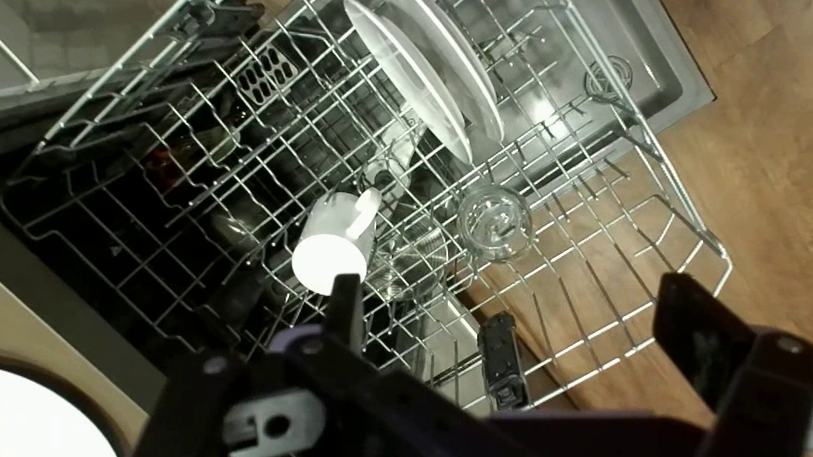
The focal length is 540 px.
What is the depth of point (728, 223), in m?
1.253
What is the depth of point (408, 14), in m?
0.504
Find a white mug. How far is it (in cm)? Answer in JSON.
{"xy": [325, 255], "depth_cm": 57.9}
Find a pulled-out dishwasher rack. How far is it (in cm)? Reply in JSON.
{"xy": [681, 191], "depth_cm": 50.8}
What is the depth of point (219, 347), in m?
0.647
